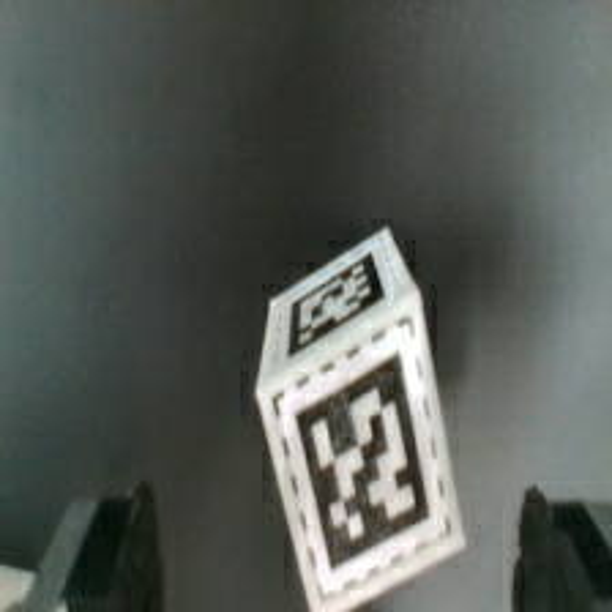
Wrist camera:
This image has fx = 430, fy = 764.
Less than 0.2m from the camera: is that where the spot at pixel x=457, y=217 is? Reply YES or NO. YES
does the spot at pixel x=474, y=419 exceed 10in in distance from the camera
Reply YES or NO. NO
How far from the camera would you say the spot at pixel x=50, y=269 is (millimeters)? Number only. 104
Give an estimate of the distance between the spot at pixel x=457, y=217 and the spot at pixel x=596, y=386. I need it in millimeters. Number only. 45
